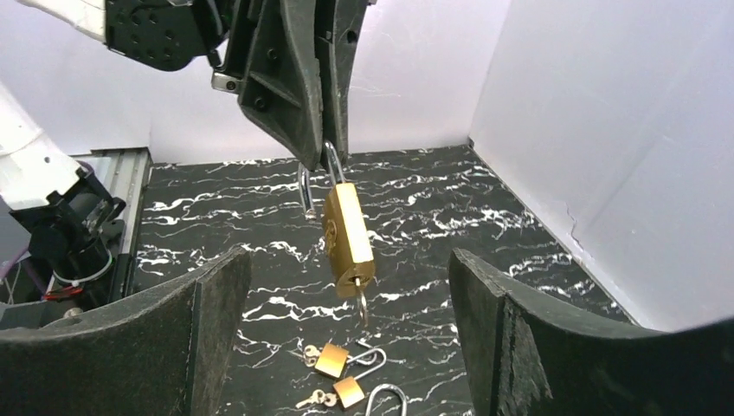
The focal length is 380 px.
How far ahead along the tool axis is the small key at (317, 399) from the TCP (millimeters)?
About 28 millimeters.
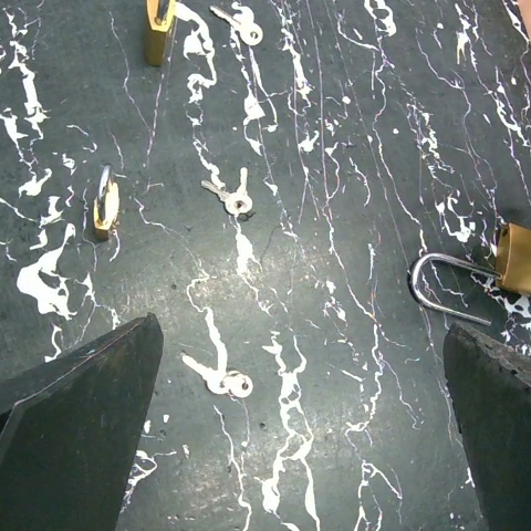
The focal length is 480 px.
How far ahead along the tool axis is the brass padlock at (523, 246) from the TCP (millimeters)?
About 188 millimeters.
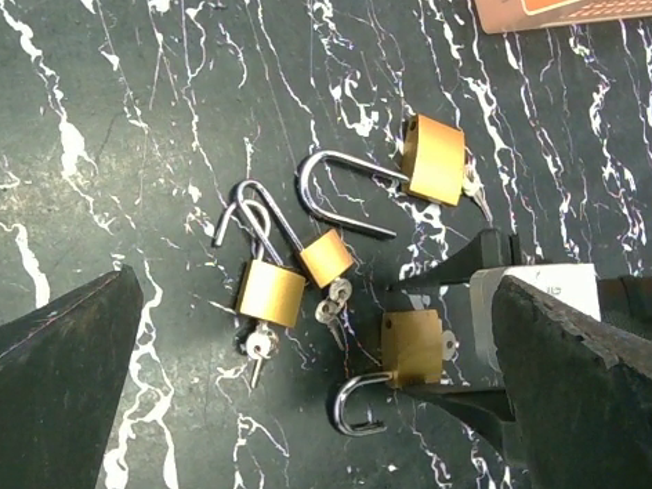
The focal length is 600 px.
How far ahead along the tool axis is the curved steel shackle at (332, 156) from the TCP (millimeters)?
About 188 millimeters.
